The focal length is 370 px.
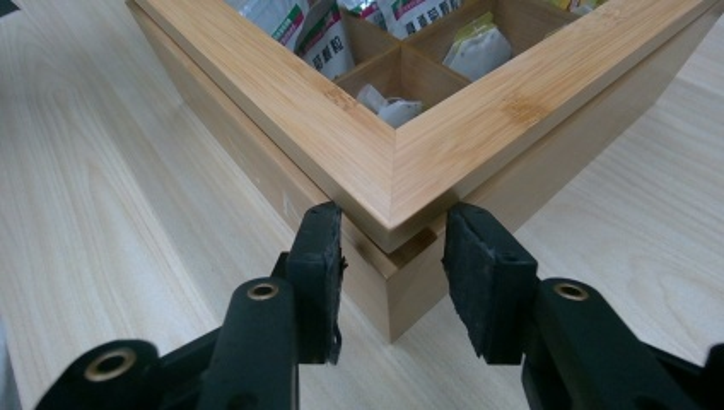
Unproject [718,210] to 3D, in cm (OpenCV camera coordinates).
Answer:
(18.4, 0.3, 19.0)

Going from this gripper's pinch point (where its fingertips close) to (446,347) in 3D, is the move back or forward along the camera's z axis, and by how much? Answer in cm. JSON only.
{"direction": "forward", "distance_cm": 5.1}

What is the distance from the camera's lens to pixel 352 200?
8.7 cm

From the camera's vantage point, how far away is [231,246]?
0.201 metres

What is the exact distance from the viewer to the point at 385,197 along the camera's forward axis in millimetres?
84

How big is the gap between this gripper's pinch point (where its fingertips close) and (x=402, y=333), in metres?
0.075

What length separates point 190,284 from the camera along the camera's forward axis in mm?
190

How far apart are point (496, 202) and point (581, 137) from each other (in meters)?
0.069

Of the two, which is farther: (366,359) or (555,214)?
(555,214)

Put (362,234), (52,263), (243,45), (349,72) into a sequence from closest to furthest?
1. (362,234)
2. (243,45)
3. (349,72)
4. (52,263)

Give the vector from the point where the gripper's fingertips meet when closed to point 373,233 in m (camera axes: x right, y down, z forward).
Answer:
(-0.006, 0.000, -0.023)

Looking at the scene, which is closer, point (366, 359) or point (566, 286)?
point (566, 286)

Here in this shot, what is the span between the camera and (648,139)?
22.0 cm

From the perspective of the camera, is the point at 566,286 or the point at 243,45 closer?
the point at 566,286

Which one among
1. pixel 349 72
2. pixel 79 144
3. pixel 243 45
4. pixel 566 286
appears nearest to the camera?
pixel 566 286

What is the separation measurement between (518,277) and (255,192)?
0.178 m

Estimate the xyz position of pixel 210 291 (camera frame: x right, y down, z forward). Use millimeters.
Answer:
(-76, 44, 187)

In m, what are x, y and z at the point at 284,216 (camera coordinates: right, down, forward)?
(-0.041, 0.006, 0.197)

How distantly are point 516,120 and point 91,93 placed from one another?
0.324 metres

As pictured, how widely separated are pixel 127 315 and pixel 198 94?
0.385 ft

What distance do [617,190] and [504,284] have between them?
17.5 cm

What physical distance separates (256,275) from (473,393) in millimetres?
114

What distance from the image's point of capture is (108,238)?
0.210 metres

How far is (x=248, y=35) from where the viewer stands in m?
0.132

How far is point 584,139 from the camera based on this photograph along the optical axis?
0.164 metres

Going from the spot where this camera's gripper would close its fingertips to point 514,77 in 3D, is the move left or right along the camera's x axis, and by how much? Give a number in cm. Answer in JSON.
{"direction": "right", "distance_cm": 3.5}

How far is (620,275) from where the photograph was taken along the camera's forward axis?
17.5 cm
